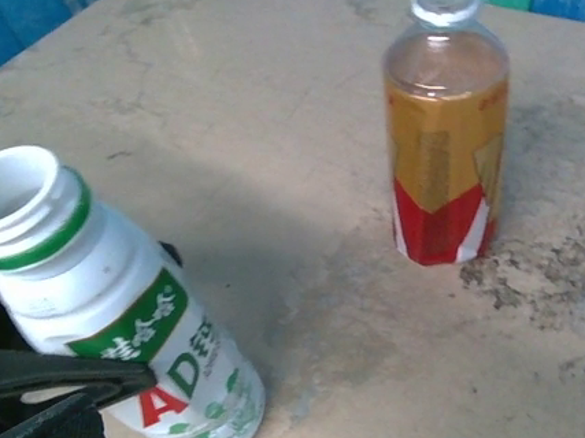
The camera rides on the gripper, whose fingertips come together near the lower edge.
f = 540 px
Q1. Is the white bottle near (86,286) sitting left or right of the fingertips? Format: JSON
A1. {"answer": "left"}

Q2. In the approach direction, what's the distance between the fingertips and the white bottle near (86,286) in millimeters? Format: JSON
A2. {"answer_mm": 80}

